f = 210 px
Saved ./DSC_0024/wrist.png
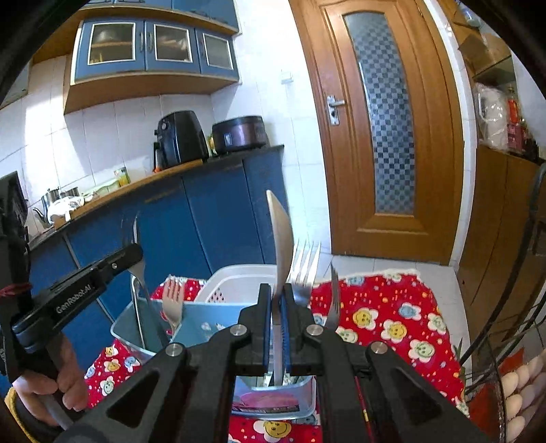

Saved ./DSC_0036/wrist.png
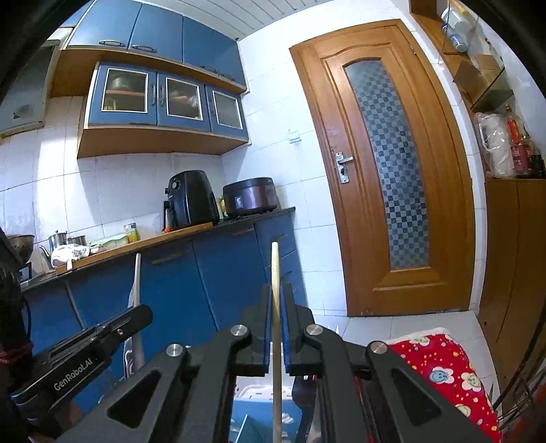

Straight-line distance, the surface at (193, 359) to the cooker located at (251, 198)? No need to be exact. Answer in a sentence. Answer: The straight-line distance between the surface at (193, 359) and the cooker located at (251, 198) is 111 cm.
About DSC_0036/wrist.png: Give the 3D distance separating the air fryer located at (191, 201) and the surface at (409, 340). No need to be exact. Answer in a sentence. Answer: The segment joining the air fryer located at (191, 201) and the surface at (409, 340) has a length of 95 cm.
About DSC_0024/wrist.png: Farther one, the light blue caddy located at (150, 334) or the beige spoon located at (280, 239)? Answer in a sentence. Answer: Of the two, the light blue caddy located at (150, 334) and the beige spoon located at (280, 239), the farther is the light blue caddy.
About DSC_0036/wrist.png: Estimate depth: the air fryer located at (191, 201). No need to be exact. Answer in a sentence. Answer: The depth of the air fryer located at (191, 201) is 91 cm.
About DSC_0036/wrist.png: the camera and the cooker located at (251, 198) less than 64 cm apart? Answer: Nope.
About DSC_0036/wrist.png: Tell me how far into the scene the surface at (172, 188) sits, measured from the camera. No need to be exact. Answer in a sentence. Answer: The camera is separated from the surface at (172, 188) by 91 cm.
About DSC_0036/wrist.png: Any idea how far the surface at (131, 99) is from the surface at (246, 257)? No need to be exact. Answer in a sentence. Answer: The estimated distance from the surface at (246, 257) to the surface at (131, 99) is 97 cm.
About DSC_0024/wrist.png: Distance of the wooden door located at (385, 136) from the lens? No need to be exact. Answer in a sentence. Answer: From where the picture was taken, the wooden door located at (385, 136) is about 93 cm away.
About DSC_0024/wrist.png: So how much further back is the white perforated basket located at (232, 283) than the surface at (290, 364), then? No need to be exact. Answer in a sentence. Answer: The distance from the camera to the white perforated basket located at (232, 283) exceeds that to the surface at (290, 364) by 26 cm.
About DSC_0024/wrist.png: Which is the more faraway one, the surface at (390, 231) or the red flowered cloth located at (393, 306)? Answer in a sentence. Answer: Of the surface at (390, 231) and the red flowered cloth located at (393, 306), the one farther from the camera is the surface at (390, 231).
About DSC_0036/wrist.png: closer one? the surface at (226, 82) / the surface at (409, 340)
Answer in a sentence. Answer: Looking at the surface at (226, 82) and the surface at (409, 340), what sits nearer the lens is the surface at (409, 340).
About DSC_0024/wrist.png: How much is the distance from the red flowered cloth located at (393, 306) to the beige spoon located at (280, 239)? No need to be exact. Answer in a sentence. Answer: A straight line from the red flowered cloth located at (393, 306) to the beige spoon located at (280, 239) would be 26 cm long.
